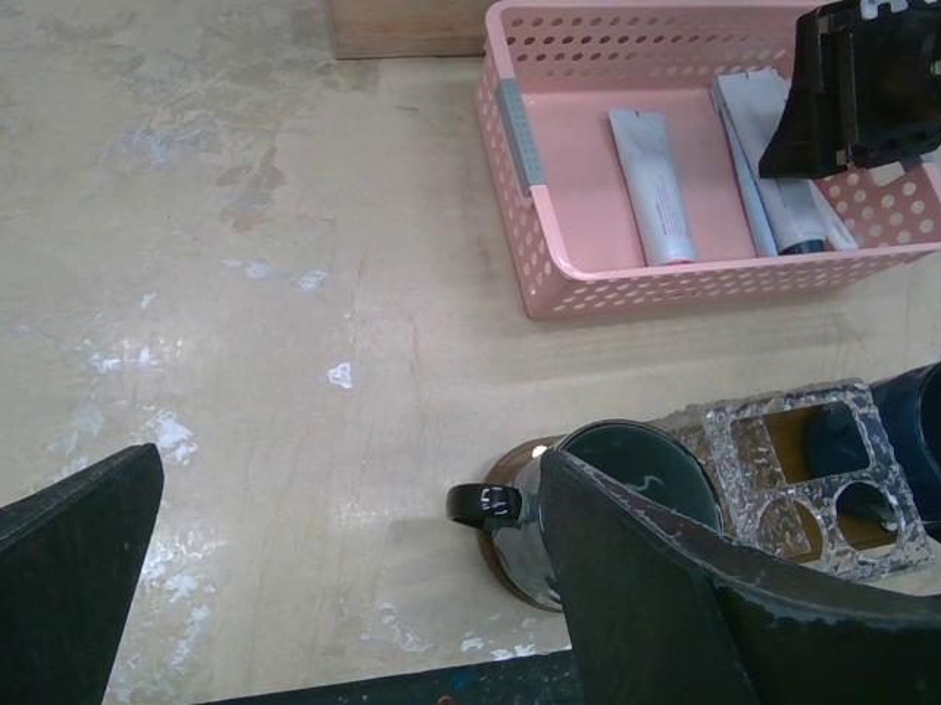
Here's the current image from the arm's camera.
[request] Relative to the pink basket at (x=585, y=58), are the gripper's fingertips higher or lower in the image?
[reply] The gripper's fingertips are lower in the image.
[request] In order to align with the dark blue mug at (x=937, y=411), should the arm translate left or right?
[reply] right
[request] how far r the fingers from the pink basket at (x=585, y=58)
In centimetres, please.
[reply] Around 44.5 cm to the pink basket at (x=585, y=58).
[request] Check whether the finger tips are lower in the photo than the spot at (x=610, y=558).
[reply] No.
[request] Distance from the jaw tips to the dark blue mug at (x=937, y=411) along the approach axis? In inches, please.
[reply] Something like 5.8 in.
